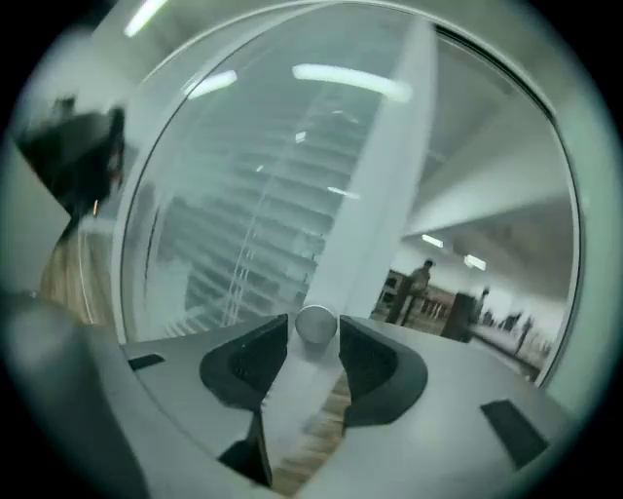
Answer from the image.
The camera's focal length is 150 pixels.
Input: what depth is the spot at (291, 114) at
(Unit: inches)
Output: approx. 6.2 inches
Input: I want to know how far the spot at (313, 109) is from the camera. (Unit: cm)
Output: approx. 15.1 centimetres
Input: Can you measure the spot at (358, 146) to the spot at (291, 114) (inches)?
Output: approx. 4.1 inches
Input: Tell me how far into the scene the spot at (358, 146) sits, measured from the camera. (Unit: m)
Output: approx. 0.138 metres
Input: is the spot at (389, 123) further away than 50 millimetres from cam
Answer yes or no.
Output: yes
